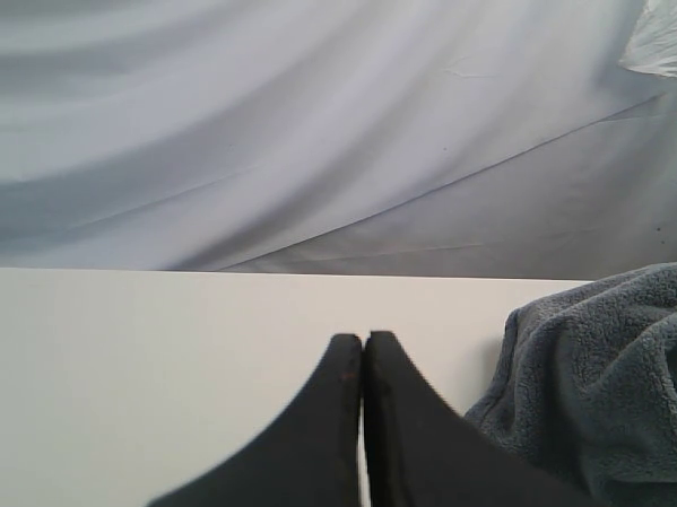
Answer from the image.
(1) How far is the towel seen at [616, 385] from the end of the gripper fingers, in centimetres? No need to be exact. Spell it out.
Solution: fourteen centimetres
